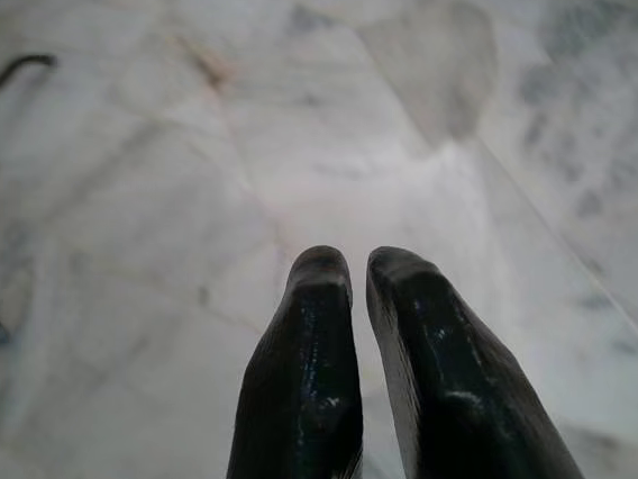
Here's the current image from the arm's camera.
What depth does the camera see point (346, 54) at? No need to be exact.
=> 0.92 meters
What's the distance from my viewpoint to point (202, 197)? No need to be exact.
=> 0.85 meters
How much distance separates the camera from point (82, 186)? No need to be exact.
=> 0.89 meters
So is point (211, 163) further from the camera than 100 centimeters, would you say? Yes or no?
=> no
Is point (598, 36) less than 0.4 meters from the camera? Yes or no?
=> no
